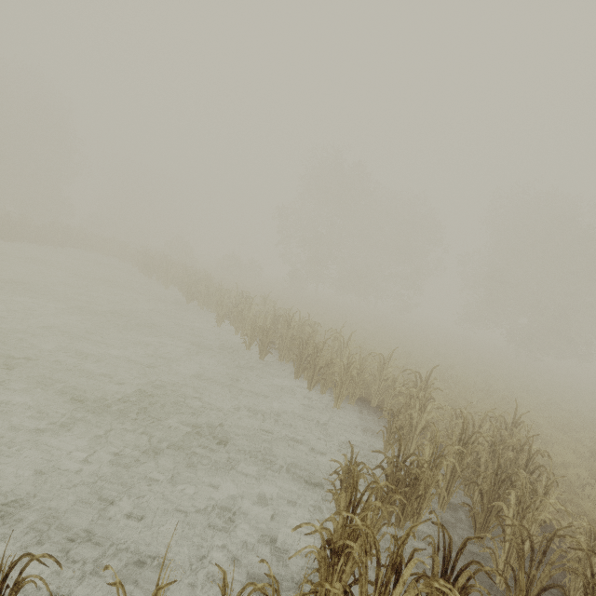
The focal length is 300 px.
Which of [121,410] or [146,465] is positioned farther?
[121,410]

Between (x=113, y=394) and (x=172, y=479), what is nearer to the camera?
(x=172, y=479)

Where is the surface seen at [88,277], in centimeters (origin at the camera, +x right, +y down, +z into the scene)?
(-1275, -122, 1809)

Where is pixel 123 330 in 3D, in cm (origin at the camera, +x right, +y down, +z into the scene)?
(-663, 122, 1131)

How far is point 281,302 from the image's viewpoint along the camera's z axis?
24469 millimetres

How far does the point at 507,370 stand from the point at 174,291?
24.2 meters

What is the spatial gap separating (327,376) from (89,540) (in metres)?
6.91

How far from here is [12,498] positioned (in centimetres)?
411

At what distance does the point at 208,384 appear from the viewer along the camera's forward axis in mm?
8727

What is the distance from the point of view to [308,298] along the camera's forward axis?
3441 centimetres

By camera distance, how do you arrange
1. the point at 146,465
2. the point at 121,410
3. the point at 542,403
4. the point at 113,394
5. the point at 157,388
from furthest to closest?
the point at 542,403
the point at 157,388
the point at 113,394
the point at 121,410
the point at 146,465

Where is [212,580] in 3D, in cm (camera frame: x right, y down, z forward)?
(-105, 347, 366)

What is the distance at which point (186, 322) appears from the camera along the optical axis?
1409 cm

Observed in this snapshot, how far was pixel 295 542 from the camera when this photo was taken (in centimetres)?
444

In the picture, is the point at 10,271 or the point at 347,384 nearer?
the point at 347,384

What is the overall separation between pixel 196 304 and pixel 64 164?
34.8 m

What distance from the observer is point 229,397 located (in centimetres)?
829

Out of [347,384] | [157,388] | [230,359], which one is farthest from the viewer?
[230,359]

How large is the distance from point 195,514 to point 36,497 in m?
2.20

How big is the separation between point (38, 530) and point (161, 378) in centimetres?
475

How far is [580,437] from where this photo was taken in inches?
422

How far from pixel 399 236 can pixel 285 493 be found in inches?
1323
